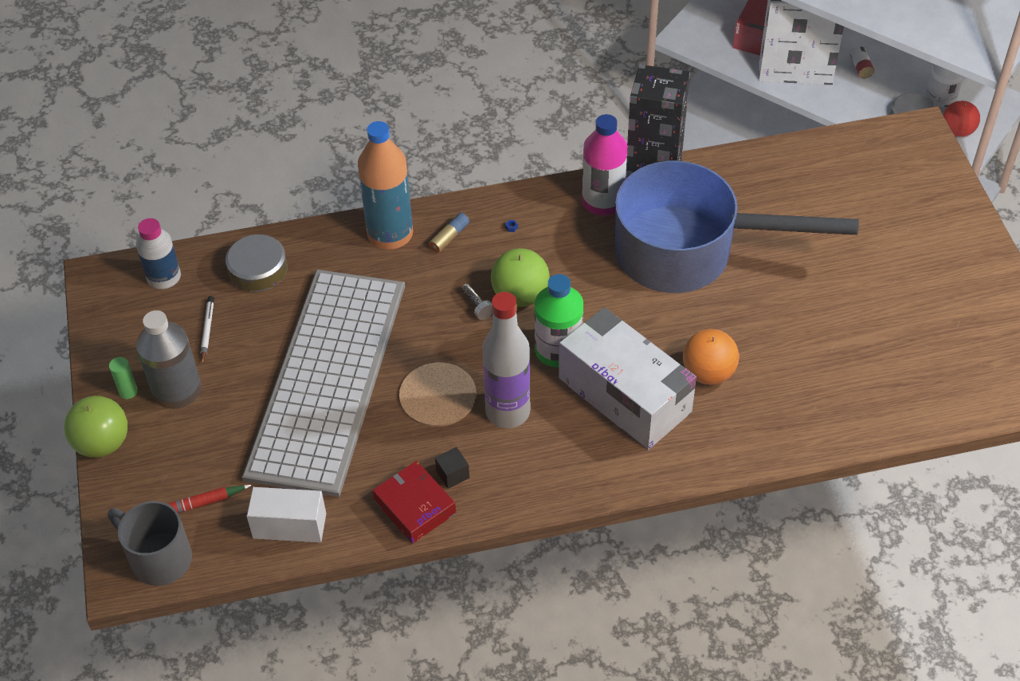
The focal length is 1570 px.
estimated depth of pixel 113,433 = 7 ft
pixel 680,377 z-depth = 7 ft
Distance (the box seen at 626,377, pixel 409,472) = 1 ft
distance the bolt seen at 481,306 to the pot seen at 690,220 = 1 ft
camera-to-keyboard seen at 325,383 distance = 7 ft
